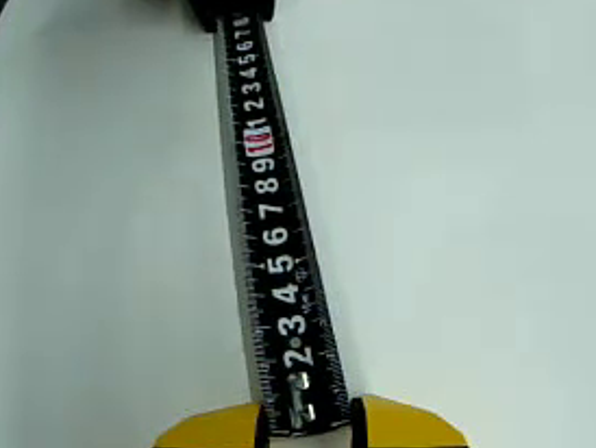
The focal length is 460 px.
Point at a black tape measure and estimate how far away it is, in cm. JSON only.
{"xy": [303, 394], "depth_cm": 11.5}
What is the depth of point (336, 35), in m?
0.212
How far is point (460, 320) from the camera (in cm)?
13.6
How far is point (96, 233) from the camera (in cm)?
16.3
